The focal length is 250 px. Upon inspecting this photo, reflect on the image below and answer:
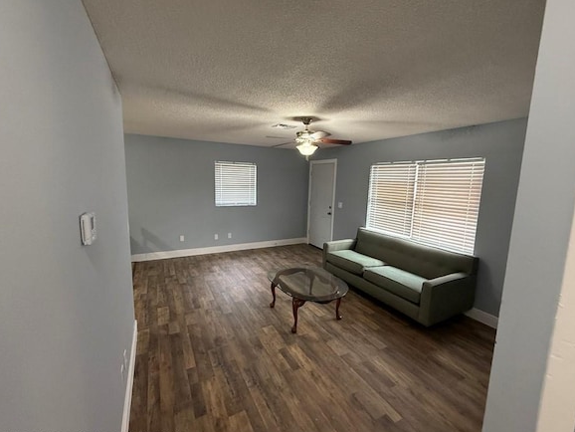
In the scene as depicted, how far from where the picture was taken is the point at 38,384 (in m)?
0.64

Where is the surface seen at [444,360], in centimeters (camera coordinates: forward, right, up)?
(229, 146, -134)

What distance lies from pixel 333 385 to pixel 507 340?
5.51ft

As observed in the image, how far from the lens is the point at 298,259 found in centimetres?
516

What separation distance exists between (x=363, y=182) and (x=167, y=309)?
3.66 m

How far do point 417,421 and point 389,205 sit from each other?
3.02m

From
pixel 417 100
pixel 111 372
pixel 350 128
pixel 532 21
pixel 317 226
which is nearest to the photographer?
pixel 532 21

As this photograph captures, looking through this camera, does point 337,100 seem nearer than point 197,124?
Yes

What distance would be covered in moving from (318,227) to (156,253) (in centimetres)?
342

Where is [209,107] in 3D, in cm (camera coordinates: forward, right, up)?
(258, -78, 110)

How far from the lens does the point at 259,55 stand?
1499 mm

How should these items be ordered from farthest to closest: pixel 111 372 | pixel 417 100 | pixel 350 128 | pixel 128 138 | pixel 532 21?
pixel 128 138 → pixel 350 128 → pixel 417 100 → pixel 111 372 → pixel 532 21

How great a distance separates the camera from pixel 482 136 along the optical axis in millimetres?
2835

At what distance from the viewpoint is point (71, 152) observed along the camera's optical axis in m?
0.95

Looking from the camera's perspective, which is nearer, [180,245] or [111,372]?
[111,372]

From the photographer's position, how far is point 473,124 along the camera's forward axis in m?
2.89

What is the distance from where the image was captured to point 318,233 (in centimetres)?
598

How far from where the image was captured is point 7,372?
1.70 feet

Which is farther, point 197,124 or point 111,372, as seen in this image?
point 197,124

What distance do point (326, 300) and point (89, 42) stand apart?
101 inches

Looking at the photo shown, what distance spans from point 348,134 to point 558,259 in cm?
357

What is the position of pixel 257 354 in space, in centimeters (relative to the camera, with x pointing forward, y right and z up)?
(236, -27, -128)

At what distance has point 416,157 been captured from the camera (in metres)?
3.62
